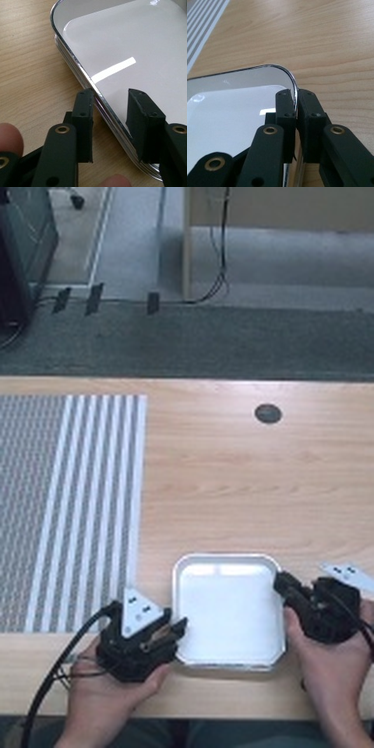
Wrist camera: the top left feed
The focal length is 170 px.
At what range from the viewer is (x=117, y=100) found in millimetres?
124

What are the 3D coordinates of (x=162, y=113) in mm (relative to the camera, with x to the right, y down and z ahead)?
(30, 9, 74)

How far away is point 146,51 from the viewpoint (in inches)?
6.43

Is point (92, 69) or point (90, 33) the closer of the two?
point (92, 69)

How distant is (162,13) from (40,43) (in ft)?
0.457

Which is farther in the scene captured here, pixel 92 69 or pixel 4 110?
pixel 92 69

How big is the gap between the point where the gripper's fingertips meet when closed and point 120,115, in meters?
0.011

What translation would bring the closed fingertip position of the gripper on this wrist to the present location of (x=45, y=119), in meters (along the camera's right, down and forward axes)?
(-0.045, 0.011, 0.006)

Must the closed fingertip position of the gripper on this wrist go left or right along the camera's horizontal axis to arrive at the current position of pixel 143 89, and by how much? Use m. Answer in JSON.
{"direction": "right", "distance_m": 0.029}

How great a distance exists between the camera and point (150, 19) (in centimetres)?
18.4

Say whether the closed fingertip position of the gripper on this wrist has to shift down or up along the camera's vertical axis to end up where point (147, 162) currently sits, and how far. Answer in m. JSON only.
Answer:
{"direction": "down", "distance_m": 0.024}

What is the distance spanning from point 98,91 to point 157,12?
149 mm

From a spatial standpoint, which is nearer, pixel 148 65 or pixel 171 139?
pixel 171 139

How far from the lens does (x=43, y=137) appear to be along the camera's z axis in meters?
0.113

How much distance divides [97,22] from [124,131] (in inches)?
4.79

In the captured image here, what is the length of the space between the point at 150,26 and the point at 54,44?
104 millimetres

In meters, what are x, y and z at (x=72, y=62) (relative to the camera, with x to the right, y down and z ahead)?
(-0.014, -0.020, 0.109)

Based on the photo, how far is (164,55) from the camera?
0.164m

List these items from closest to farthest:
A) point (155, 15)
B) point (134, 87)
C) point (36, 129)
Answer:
point (36, 129) → point (134, 87) → point (155, 15)

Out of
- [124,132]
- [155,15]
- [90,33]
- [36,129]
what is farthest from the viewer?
[155,15]

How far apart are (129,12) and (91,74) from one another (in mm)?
96

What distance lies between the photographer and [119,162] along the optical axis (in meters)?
0.112

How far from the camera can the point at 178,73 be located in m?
0.154

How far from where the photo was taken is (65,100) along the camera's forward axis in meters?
0.129

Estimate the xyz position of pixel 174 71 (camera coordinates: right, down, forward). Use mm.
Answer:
(75, -21, 155)

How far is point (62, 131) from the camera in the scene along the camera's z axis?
0.067 metres
